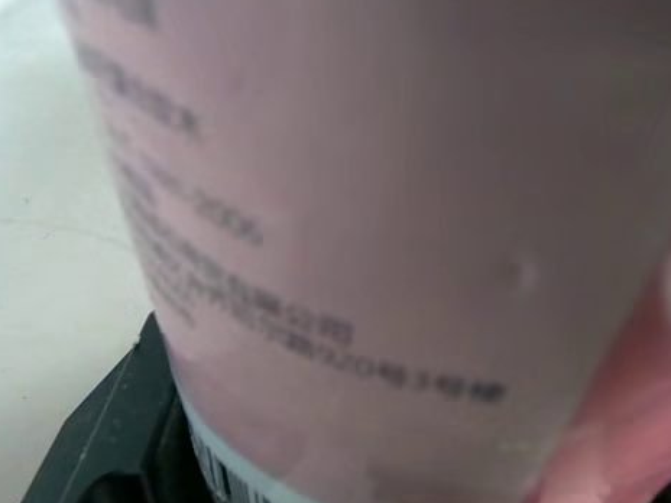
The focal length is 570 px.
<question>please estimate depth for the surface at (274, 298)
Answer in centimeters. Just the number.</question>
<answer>4.9</answer>
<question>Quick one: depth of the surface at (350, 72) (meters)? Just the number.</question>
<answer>0.039</answer>
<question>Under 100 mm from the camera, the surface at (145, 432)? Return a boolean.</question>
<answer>true</answer>
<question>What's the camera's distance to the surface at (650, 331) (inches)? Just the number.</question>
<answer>2.0</answer>
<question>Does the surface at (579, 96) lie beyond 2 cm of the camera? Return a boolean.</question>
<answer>true</answer>
